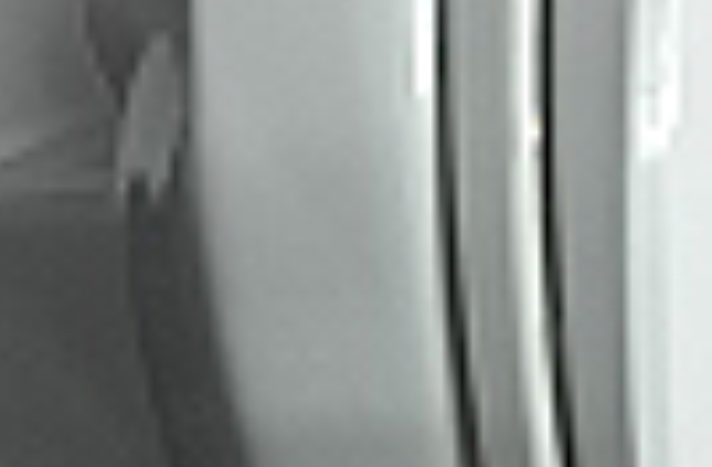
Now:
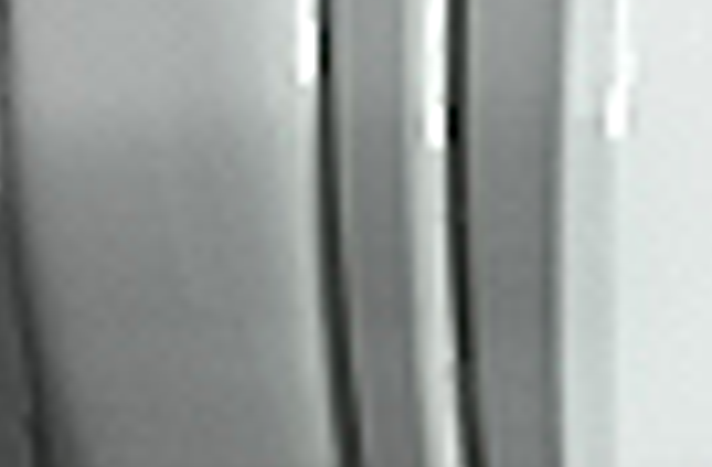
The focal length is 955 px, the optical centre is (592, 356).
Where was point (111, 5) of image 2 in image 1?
[274, 52]
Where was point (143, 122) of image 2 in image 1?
[298, 140]
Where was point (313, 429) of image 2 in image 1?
[430, 373]
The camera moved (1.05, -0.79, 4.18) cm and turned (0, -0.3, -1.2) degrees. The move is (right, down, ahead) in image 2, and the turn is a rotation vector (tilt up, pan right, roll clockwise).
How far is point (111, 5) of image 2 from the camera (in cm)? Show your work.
In image 1: (274, 52)
Lens distortion: small
Without the rotation = (274, 52) rotated by (0, 0.3, 1.2) degrees = (286, 46)
Shift in x = 286 - 111 = 175 px
Pixels from centre = 286 - 592 = -306 px
Depth = (focal length * move right - pixels from centre * move ahead) / shift = (955 * 1.05 - (-306) * 4.18) / 175 = (1002.75 - (-1279.08)) / 175 = 2281.83 / 175 = 13.0 cm
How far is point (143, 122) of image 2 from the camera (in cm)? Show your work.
In image 1: (298, 140)
Lens distortion: small
Without the rotation = (298, 140) rotated by (0, 0.3, 1.2) degrees = (308, 134)
Shift in x = 308 - 143 = 165 px
Pixels from centre = 308 - 592 = -284 px
Depth = (focal length * move right - pixels from centre * move ahead) / shift = (955 * 1.05 - (-284) * 4.18) / 165 = (1002.75 - (-1187.12)) / 165 = 2189.87 / 165 = 13.3 cm
